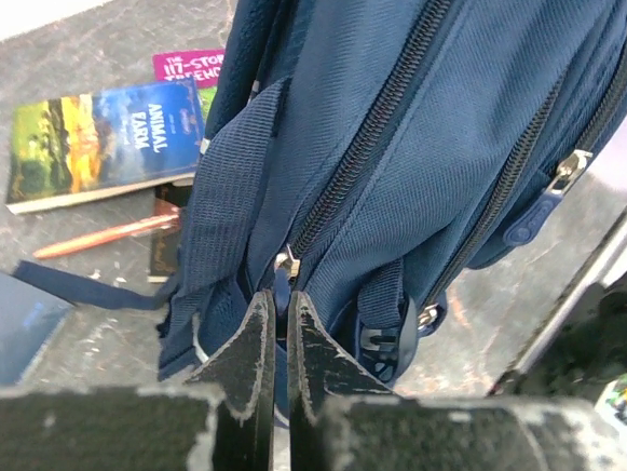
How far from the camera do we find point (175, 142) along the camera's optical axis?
0.500m

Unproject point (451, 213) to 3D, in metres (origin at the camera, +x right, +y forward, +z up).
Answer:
(0.053, 0.183, 0.008)

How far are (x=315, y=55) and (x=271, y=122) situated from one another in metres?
0.027

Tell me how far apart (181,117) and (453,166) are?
0.417 m

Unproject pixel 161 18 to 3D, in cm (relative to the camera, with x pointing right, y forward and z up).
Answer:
(-21.7, 65.6, 30.8)

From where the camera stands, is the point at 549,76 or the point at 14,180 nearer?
the point at 549,76

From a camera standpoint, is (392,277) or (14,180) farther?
(14,180)

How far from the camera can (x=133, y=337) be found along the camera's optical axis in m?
0.427

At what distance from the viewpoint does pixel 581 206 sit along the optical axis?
0.646 metres

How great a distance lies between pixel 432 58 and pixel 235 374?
11.7 cm

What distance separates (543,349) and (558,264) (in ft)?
0.406

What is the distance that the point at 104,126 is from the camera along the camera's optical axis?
510 millimetres

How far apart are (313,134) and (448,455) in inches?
5.25

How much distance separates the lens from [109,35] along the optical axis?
618mm

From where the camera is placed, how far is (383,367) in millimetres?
202

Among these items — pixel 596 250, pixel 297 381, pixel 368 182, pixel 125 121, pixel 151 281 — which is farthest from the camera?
pixel 596 250

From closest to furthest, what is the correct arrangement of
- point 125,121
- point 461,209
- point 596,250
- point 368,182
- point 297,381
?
point 297,381 < point 368,182 < point 461,209 < point 125,121 < point 596,250

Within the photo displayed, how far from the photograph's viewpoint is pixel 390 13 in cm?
14.2

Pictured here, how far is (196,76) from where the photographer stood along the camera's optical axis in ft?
1.894

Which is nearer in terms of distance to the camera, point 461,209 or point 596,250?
point 461,209

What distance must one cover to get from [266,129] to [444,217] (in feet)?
0.250

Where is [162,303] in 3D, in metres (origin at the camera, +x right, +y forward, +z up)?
(-0.148, 0.448, -0.066)

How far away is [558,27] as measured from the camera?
15.6 centimetres
